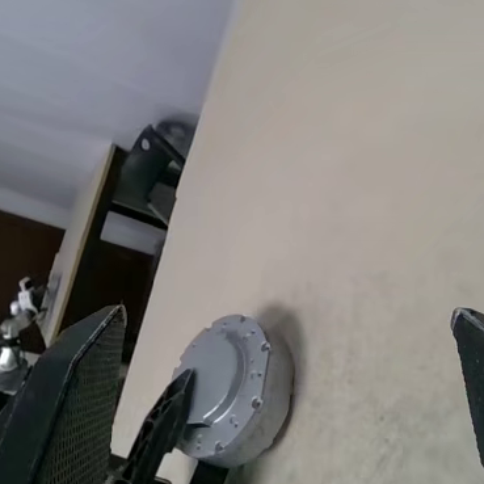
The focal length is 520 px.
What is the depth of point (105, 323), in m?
0.095
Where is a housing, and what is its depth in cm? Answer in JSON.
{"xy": [231, 381], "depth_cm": 31.3}
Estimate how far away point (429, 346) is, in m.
0.230
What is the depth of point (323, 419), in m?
0.279
